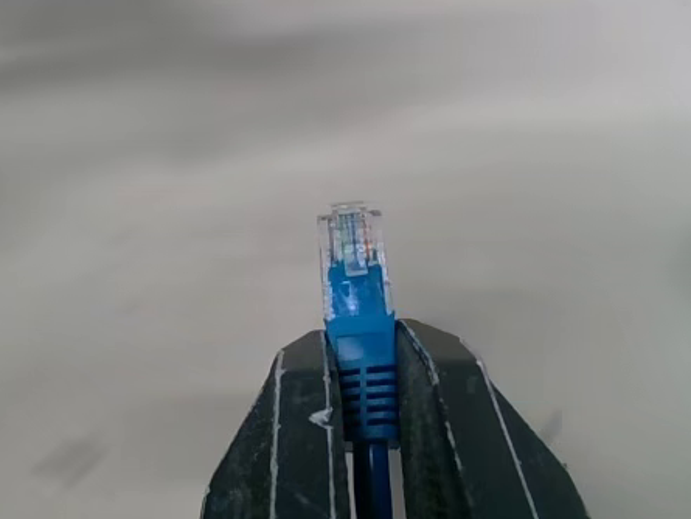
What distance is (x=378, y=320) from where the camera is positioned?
9.4cm

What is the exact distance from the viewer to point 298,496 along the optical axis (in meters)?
0.061

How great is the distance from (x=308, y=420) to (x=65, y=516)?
0.056 meters

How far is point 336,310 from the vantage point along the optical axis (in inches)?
3.79

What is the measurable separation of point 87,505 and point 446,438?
0.067m

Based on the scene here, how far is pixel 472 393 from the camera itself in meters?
0.073

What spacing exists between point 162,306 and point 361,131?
7.2 centimetres

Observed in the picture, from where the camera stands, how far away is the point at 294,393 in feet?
0.245

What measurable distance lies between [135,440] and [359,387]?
45 mm

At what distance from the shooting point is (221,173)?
151 millimetres

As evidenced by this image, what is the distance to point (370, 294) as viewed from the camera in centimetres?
9.8

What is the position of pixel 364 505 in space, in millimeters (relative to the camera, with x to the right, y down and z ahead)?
(3, 35, 85)

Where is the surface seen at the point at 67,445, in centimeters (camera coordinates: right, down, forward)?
(-5.0, 3.4, 10.6)

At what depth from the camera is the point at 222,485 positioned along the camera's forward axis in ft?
0.211

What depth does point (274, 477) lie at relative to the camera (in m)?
0.063

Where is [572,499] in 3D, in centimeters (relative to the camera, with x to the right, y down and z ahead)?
(2.3, 2.5, 6.3)
